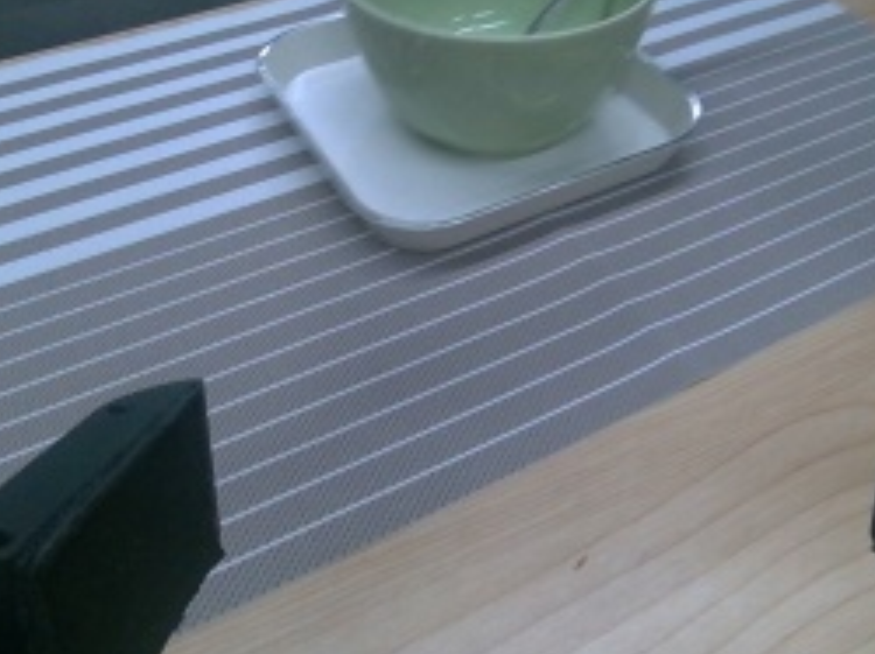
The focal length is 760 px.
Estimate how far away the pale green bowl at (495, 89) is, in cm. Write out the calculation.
Physical size ≈ 9.6 cm
Edge pixels: (362, 52), (631, 52)
Size in pixels = 631 - 362 = 269 px
Distance from the camera = focal length · physical size / size in pixels = 760 · 9.6 / 269 = 27.1 cm
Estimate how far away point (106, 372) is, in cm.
24.4
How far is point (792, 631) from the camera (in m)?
0.195
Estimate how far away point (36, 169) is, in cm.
30.7
